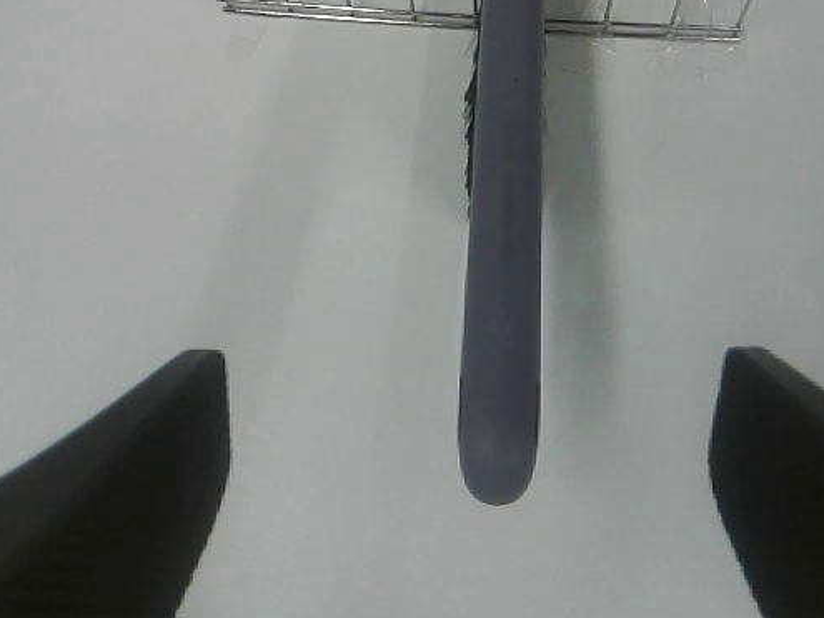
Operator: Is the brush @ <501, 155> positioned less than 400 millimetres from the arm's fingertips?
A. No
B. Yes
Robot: B
